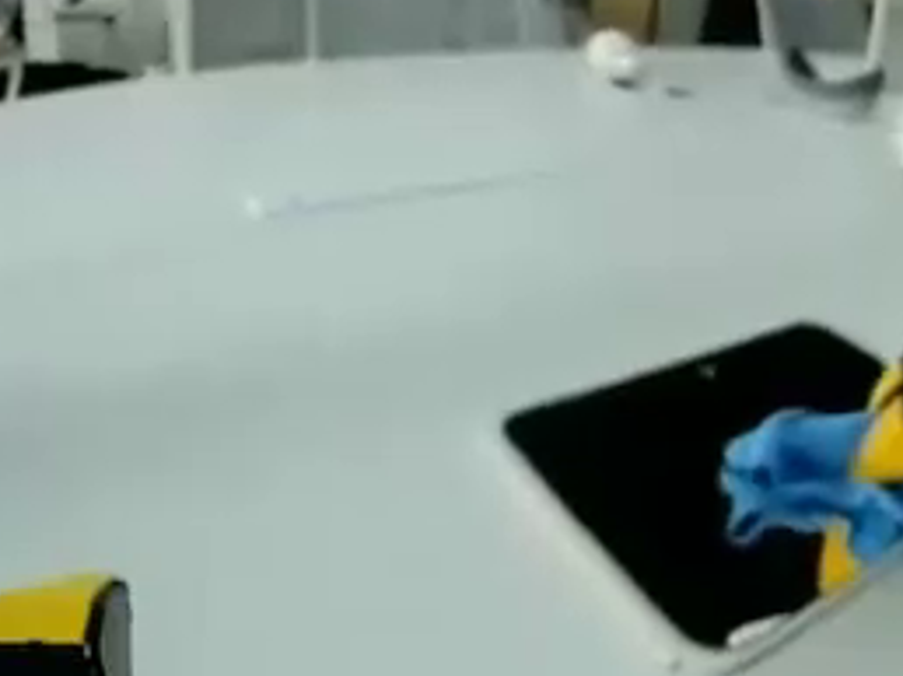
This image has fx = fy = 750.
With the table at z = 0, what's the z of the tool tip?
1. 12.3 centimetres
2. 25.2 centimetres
1

